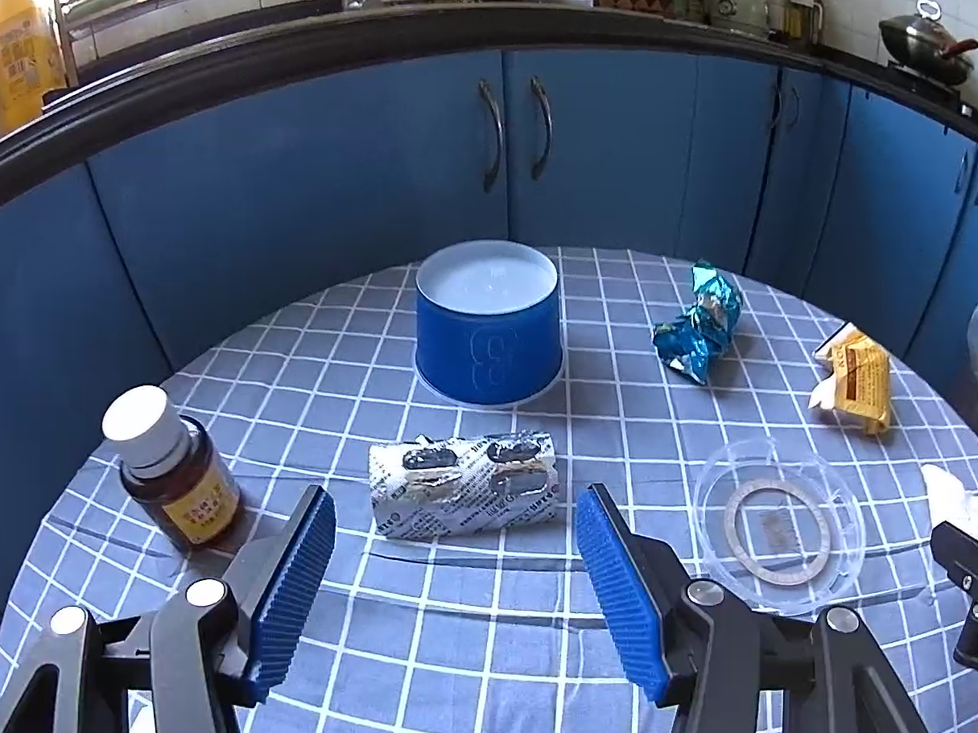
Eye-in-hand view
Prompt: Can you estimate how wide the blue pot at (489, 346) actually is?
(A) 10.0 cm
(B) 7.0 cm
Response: B

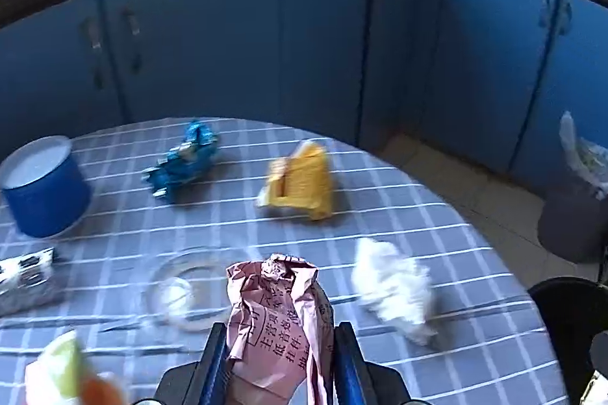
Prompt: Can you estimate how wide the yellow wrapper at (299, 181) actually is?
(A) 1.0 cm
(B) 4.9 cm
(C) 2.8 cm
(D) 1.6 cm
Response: B

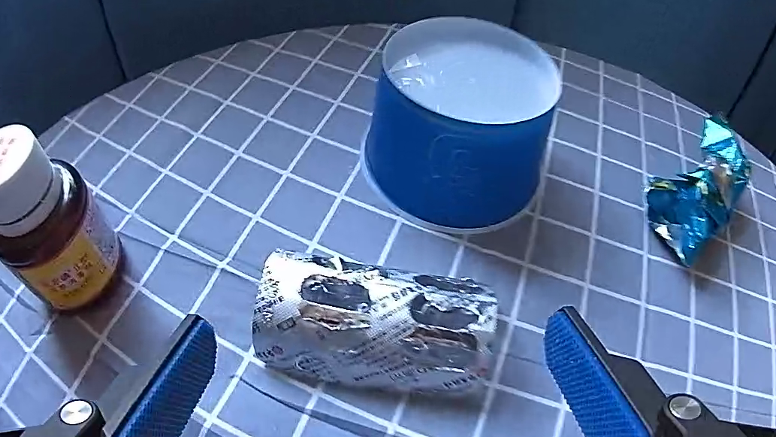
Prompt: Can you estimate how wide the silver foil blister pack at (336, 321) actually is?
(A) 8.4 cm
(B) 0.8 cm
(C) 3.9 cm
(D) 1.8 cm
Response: C

